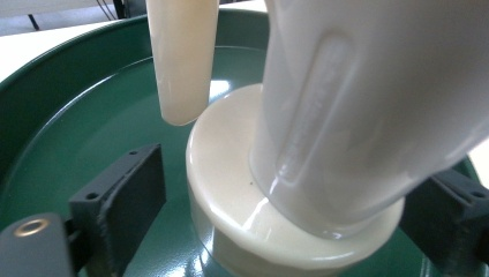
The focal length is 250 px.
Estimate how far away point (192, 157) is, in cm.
6.6
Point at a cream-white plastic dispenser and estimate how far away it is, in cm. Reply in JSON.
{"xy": [313, 148], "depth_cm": 3.8}
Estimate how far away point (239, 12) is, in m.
0.265
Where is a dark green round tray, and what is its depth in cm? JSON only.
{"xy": [80, 112], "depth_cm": 21.5}
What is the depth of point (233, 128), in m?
0.073
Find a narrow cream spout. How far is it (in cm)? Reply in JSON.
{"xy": [182, 20], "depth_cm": 8.2}
